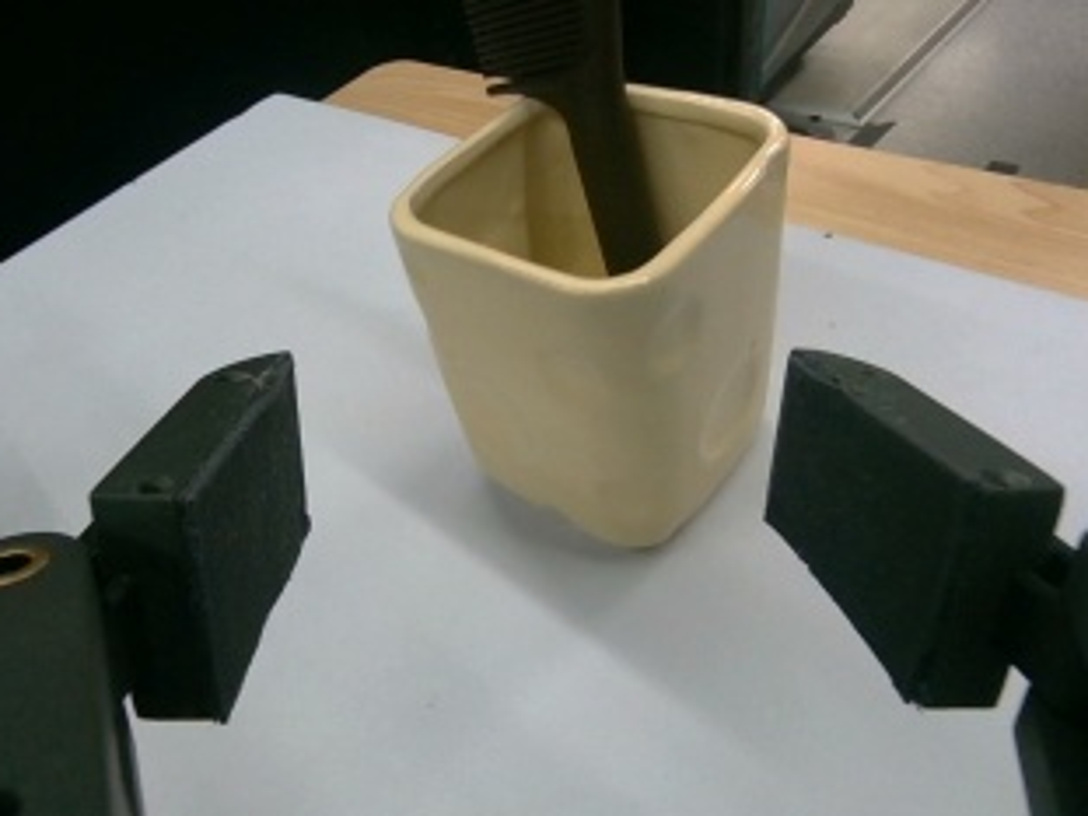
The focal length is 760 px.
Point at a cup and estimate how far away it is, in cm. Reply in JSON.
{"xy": [599, 369], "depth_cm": 17.7}
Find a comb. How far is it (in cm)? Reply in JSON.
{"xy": [585, 106], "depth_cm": 20.6}
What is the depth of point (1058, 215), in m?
0.333
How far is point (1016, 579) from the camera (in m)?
0.073
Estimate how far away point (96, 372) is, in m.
0.362
